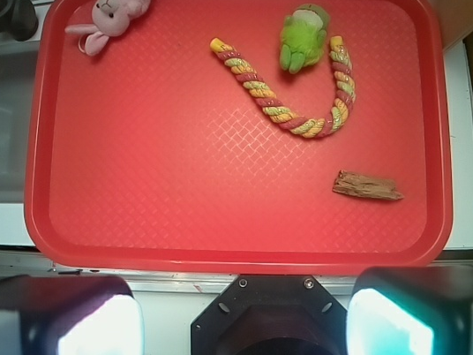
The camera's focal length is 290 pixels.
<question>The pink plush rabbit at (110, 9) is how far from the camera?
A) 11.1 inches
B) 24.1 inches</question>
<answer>A</answer>
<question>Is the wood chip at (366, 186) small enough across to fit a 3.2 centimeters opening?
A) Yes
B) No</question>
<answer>A</answer>
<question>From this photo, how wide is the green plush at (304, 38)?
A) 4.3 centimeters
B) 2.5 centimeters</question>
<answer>A</answer>
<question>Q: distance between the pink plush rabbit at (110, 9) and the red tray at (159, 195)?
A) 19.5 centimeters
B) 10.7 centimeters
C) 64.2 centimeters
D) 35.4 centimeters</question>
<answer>A</answer>
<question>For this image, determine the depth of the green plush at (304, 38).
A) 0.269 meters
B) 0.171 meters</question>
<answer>A</answer>
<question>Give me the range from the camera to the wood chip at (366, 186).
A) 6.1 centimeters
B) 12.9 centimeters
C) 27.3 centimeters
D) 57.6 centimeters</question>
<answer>C</answer>
